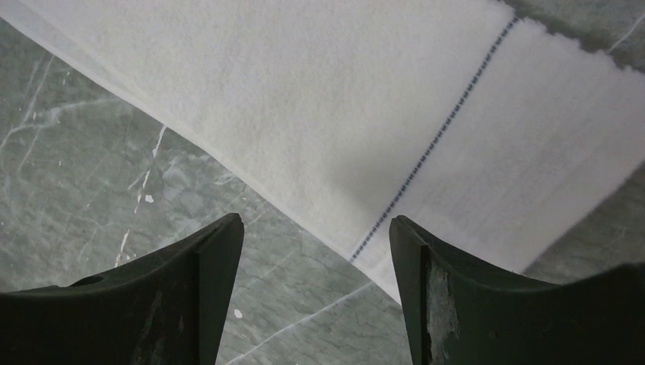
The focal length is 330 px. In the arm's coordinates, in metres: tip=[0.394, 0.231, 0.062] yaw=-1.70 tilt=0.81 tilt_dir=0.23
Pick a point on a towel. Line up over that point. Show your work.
Towel: pixel (383, 109)
Where the gripper would land: (350, 202)
Gap right in the image ≈ 0.020 m
Gap up in the image ≈ 0.053 m
Image right, in the arm's axes = (cos(yaw), sin(yaw)) = (cos(-1.70), sin(-1.70)) = (-0.129, -0.992)
Image up, in the arm's axes = (-sin(yaw), cos(yaw)) = (0.992, -0.129)
Move = gap right · image right + gap up · image up = 0.020 · (-0.129, -0.992) + 0.053 · (0.992, -0.129) = (0.050, -0.027) m
Target = tip + move = (0.394, 0.231) + (0.050, -0.027) = (0.444, 0.204) m
Length of the move = √(0.050² + (-0.027)²) = 0.057 m
Lined up already (within 0.02 m)? 0.057 ≥ 0.02, so no
